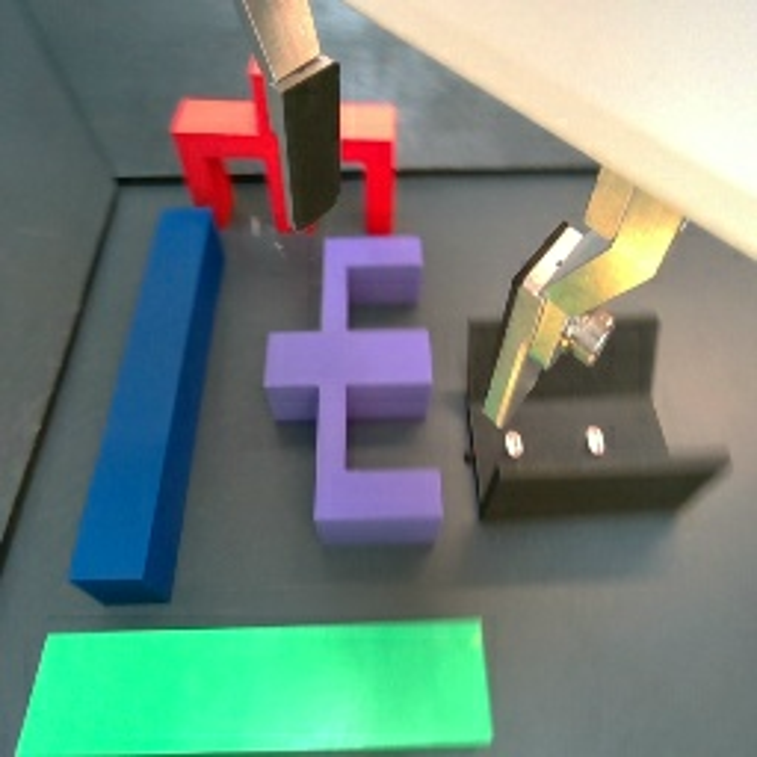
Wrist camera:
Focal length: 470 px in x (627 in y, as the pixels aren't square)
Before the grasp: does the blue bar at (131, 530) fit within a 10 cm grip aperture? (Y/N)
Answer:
Y
